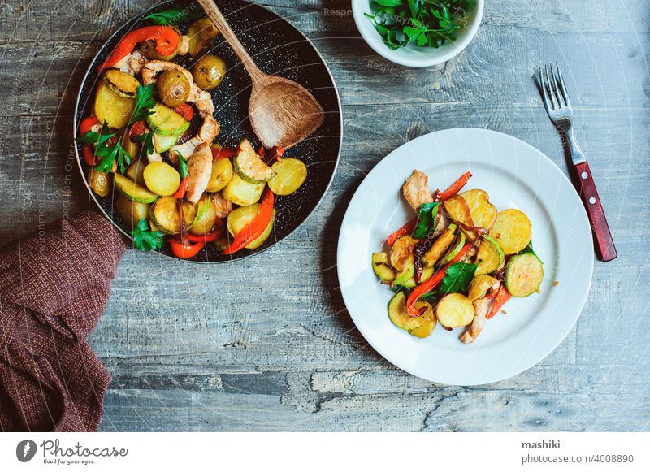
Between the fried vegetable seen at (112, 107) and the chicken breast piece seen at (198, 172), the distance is 10.7cm.
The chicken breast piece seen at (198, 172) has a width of 2.1cm.
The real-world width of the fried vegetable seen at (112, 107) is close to 4.5cm.
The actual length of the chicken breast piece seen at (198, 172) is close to 5.7cm.
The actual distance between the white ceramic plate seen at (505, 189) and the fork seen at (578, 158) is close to 8.5cm.
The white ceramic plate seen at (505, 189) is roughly 26.2cm across.
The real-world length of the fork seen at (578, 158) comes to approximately 21.3cm.
